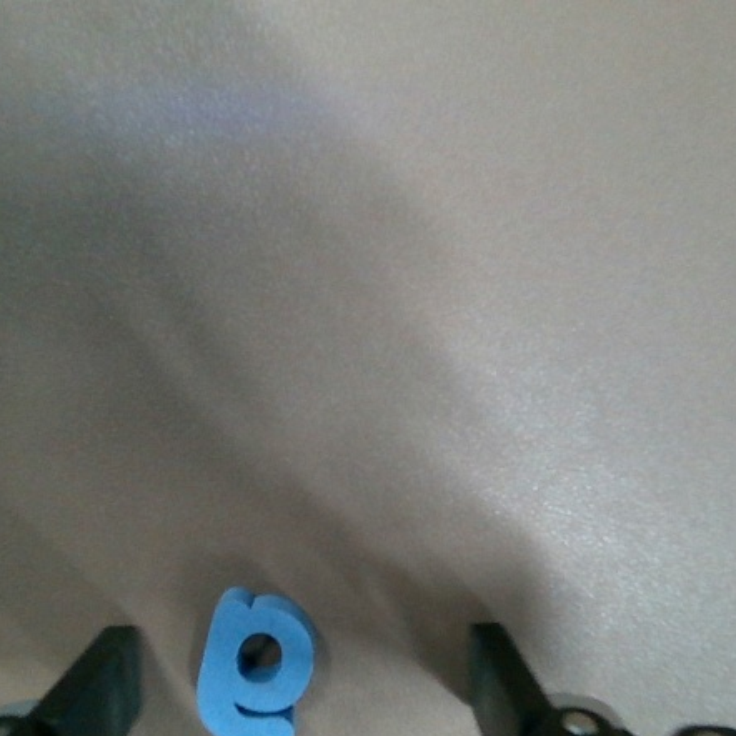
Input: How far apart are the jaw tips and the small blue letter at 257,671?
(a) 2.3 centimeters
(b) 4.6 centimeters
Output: a
